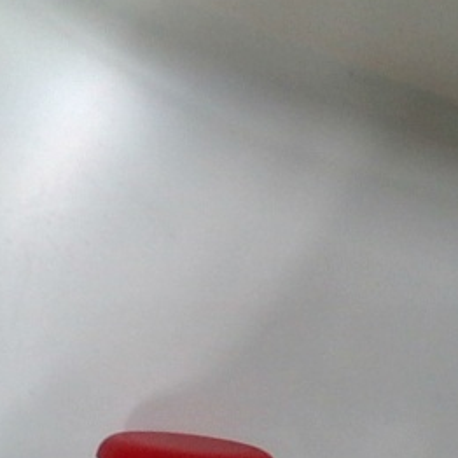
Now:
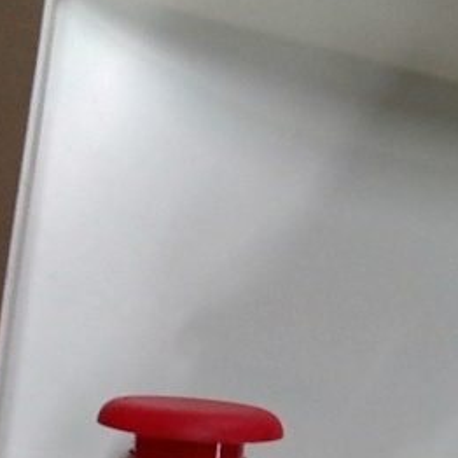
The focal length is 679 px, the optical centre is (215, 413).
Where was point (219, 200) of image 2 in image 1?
[129, 194]
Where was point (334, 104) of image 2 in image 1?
[271, 96]
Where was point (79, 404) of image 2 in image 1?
out of view
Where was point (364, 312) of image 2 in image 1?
[297, 338]
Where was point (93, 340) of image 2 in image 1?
out of view
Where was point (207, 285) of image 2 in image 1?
[109, 295]
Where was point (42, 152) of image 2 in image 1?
out of view
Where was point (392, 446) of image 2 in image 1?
out of view
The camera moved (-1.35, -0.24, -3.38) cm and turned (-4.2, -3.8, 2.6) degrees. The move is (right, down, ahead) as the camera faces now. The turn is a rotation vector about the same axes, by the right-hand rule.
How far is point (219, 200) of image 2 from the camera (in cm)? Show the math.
Same point in image 1: (129, 194)
Lens distortion: small
Without the rotation = (129, 194) rotated by (4.2, 3.8, -2.6) degrees = (162, 143)
Parallax in x = 162 − 219 = -57 px
Pixels from centre = 162 − 215 = -53 px
Depth = (focal length × move right − pixels from centre × move ahead) ÷ parallax = (679 × (-1.35) − (-53) × (-3.38)) ÷ (-57) = (-916.65 − 179.14) ÷ (-57) = -1095.79 ÷ (-57) = 19.2 cm
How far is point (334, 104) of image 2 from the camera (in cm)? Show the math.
Same point in image 1: (271, 96)
Lens distortion: small
Without the rotation = (271, 96) rotated by (4.2, 3.8, -2.6) degrees = (303, 27)
Parallax in y = 27 − 104 = -77 px
Pixels from centre = 27 − 413 = -386 px
Depth = (focal length × move down − pixels from centre × move ahead) ÷ parallax = (679 × (-0.24) − (-386) × (-3.38)) ÷ (-77) = (-162.96 − 1304.68) ÷ (-77) = -1467.64 ÷ (-77) = 19.1 cm
